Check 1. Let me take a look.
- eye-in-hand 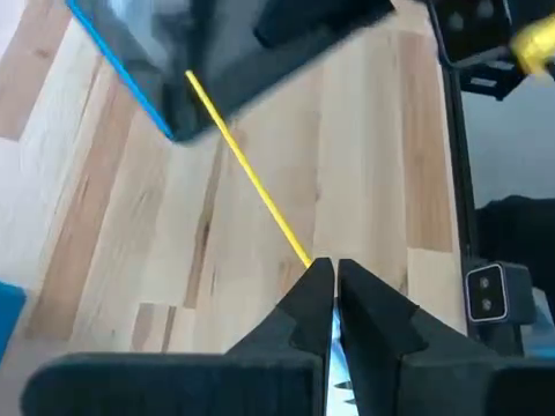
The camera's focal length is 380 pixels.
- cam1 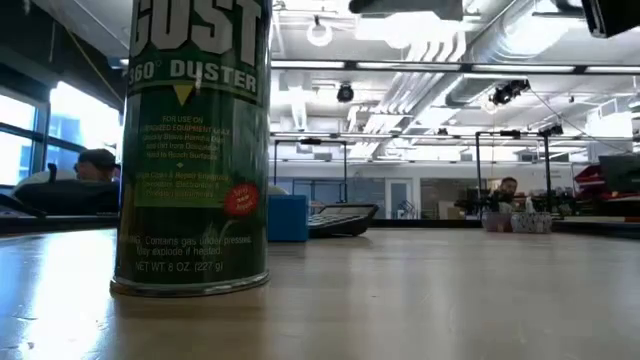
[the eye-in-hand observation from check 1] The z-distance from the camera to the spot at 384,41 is 38.2 cm.
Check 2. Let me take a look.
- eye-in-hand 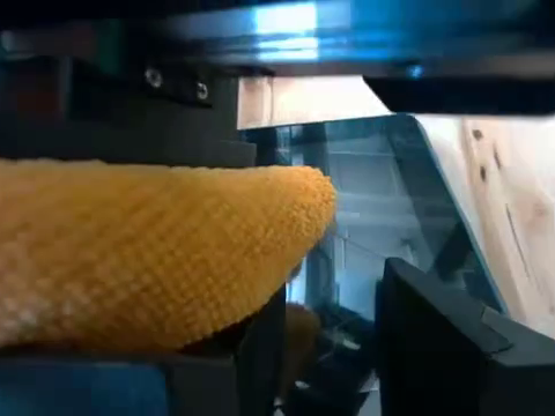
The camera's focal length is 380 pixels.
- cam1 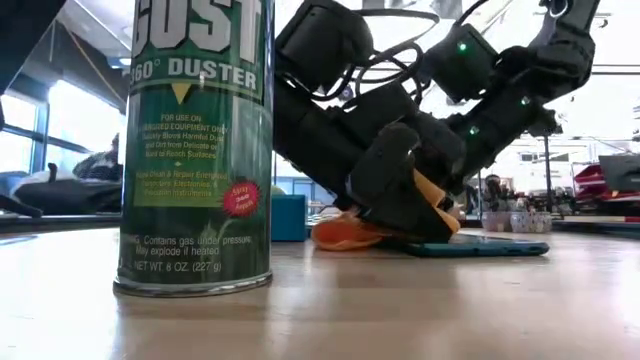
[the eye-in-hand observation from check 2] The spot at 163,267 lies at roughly 5.3 cm from the camera.
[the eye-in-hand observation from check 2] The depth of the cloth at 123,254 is 5.3 cm.
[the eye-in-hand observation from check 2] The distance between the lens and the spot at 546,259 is 12.0 cm.
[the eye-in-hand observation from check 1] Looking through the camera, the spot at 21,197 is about 29.9 cm away.
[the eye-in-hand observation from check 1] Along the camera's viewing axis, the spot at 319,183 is 32.6 cm out.
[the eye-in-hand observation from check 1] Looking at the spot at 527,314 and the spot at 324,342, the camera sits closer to the spot at 324,342.
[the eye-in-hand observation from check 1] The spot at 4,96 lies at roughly 32.4 cm from the camera.
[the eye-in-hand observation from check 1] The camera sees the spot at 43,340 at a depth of 26.9 cm.
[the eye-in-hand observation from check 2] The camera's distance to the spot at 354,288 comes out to 11.4 cm.
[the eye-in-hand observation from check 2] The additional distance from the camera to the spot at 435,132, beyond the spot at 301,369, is 5.0 cm.
